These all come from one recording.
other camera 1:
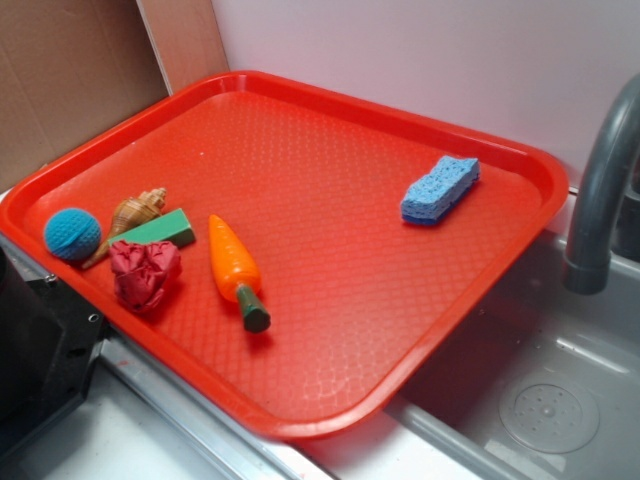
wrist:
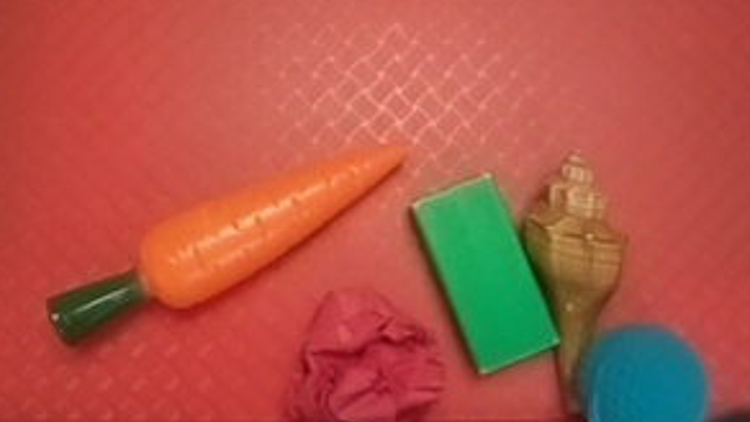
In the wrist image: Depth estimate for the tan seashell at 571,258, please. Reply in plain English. It's 28.0 cm away.
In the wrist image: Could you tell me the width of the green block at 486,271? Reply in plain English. It's about 3.1 cm across.
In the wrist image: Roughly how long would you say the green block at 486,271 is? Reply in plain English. Approximately 6.2 cm.
